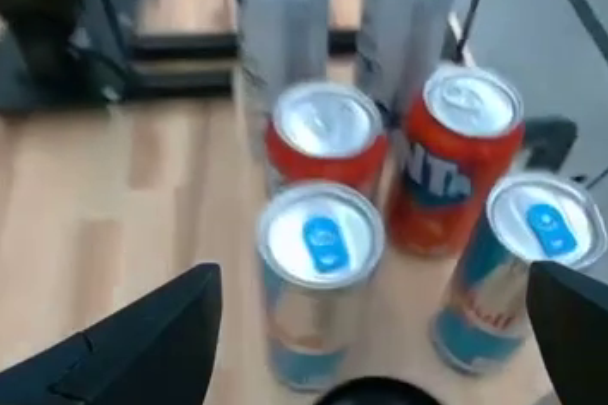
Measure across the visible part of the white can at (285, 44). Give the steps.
Physical span ≈ 5.3 cm
Edges: (239, 44), (327, 44)
Span in the image = 327 − 239 = 88 px
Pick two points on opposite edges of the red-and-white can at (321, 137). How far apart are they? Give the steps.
Physical span ≈ 6.2 cm
Edges: (265, 136), (387, 140)
Span in the image = √((387 − 265)² + (140 − 136)²) = 122 px
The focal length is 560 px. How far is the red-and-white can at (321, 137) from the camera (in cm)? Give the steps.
Depth = focal length × physical span ÷ span in the image = 560 × 6.2 ÷ 122 = 28.5 cm
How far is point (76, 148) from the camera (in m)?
0.48
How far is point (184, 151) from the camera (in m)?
0.48
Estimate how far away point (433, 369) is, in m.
0.33
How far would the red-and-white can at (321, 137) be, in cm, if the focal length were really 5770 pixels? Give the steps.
Depth = focal length × physical span ÷ span in the image = 5770 × 6.2 ÷ 122 = 293.2 cm
